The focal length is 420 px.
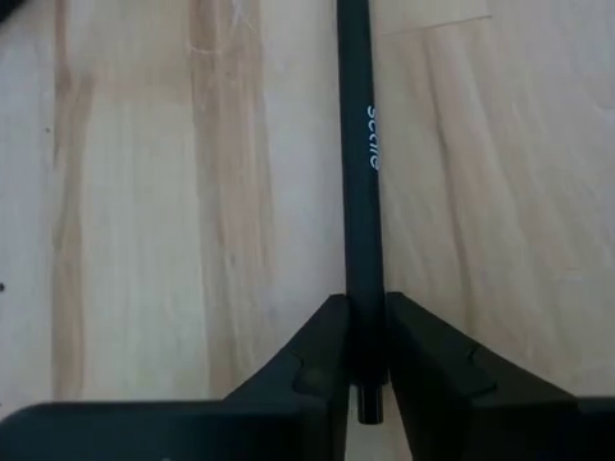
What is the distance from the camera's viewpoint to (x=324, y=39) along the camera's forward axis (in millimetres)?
119

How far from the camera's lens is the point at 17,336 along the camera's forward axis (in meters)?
0.122

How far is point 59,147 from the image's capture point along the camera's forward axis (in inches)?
5.10

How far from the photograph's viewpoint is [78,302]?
12.0 cm

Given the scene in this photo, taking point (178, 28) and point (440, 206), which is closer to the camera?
point (440, 206)

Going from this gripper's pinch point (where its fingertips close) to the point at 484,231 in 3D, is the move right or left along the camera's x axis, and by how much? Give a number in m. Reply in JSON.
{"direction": "right", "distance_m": 0.030}

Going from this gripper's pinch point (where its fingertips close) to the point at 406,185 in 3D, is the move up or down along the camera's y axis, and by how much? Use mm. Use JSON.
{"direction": "up", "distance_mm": 32}

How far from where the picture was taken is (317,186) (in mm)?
112

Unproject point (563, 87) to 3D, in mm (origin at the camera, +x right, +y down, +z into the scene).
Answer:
(66, -37, 104)

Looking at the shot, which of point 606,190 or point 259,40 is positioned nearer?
point 606,190

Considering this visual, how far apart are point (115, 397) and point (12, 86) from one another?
0.341ft

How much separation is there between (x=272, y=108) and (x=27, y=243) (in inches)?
3.29

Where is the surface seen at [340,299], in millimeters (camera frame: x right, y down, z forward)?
(8, 17, 101)

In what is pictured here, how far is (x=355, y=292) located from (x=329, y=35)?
0.073 meters

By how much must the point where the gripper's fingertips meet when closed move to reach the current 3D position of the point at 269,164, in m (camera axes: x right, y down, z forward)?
(-0.025, -0.039, 0.007)

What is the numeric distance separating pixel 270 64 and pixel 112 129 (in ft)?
0.170

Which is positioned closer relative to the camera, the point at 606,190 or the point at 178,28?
the point at 606,190

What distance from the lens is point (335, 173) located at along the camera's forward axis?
112 mm

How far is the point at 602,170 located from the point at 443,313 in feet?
0.174

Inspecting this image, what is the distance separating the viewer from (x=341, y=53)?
11.1cm

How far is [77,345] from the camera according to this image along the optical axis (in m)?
0.118

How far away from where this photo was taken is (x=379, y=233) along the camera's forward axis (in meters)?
0.103

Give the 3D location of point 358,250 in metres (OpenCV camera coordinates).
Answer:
(0.012, 0.005, 0.102)

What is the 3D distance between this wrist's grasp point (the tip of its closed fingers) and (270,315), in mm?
24

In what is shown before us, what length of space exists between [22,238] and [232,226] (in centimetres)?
6.6
